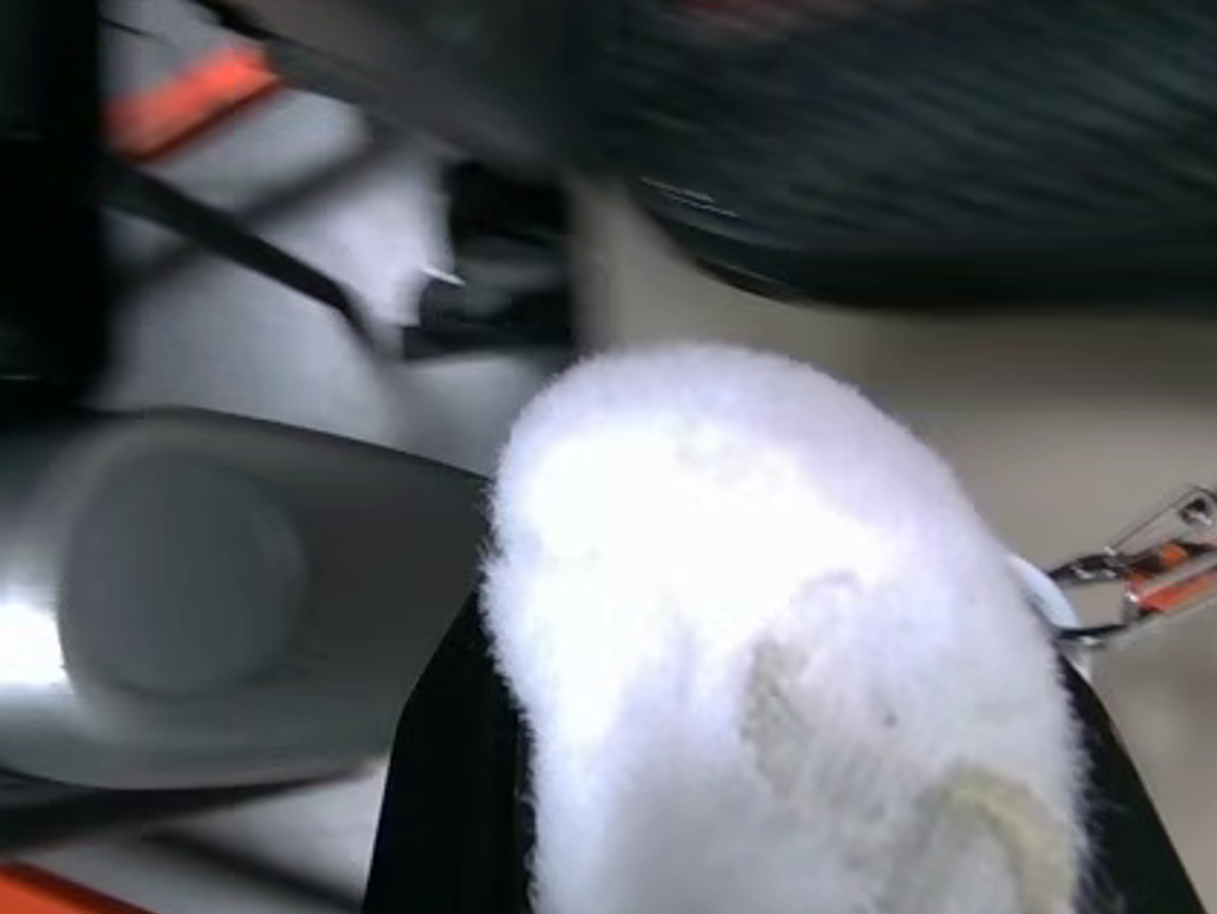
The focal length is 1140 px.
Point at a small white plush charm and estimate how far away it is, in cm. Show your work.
Location: (773, 649)
Edge pixels: (526, 723), (1063, 685)
Apparent size = √((1063 - 526)² + (723 - 685)²) = 538 px
True size ≈ 3.2 cm
Depth = focal length · true size / apparent size = 1140 · 3.2 / 538 = 6.8 cm
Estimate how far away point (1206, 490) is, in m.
0.137
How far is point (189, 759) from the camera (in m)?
0.262
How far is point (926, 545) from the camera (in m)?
0.067
